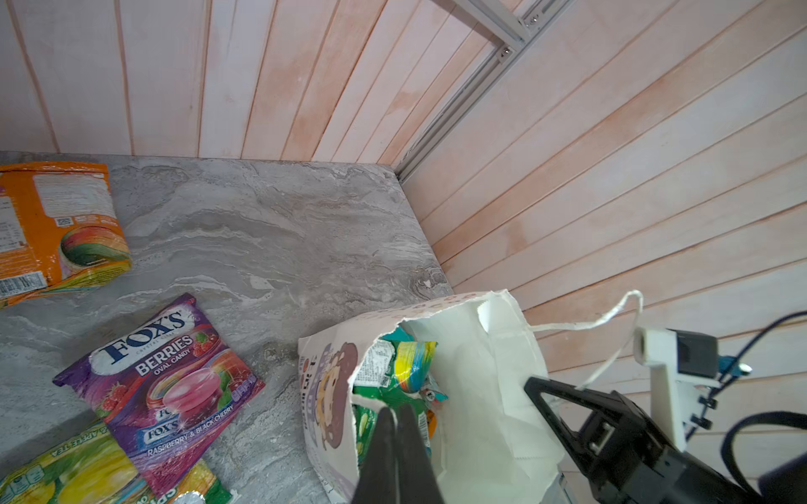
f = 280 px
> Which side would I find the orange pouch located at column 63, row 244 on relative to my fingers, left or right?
left
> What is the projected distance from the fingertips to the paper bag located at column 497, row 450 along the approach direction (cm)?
11.8 cm
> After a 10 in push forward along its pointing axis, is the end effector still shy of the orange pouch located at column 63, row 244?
no
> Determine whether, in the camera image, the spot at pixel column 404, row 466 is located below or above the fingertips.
below
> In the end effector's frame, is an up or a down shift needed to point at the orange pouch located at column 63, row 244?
down
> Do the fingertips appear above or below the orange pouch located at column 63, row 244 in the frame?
below
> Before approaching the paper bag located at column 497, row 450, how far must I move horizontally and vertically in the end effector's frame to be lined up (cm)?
right by 10.7 cm, then down by 21.8 cm
